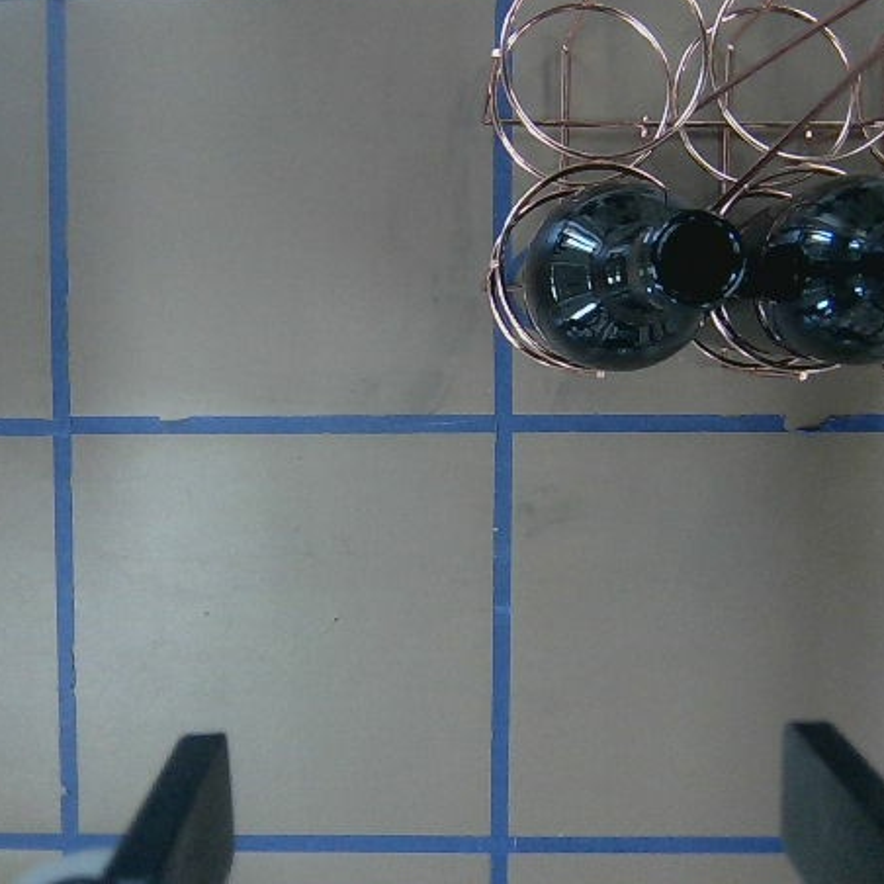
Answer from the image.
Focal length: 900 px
1. To aim at the bottles at (615, 288), where should the TCP go, across and up or down?
a. right by 4.8 centimeters; up by 8.7 centimeters b. left by 4.8 centimeters; down by 8.7 centimeters c. right by 4.8 centimeters; down by 8.7 centimeters d. left by 4.8 centimeters; up by 8.7 centimeters
a. right by 4.8 centimeters; up by 8.7 centimeters
2. What's the camera's distance to the bottles at (615, 288)?
a. 19.3 centimeters b. 29.8 centimeters c. 12.5 centimeters
b. 29.8 centimeters
